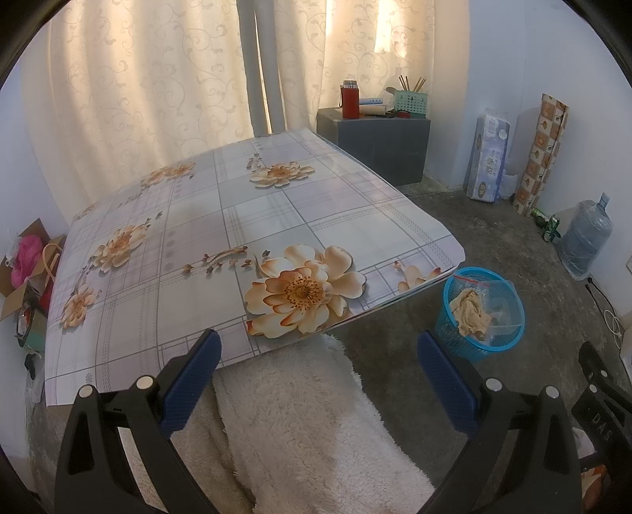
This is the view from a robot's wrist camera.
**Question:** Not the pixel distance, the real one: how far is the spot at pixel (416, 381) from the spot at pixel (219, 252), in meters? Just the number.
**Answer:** 0.582

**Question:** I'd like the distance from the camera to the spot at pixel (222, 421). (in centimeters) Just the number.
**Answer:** 16.3

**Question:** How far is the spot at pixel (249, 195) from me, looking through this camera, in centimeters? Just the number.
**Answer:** 34.9

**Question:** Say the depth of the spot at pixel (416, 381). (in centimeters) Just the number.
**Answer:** 56.2

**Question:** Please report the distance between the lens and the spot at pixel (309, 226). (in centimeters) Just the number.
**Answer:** 28.5

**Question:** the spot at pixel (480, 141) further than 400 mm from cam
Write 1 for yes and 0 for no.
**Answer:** 1

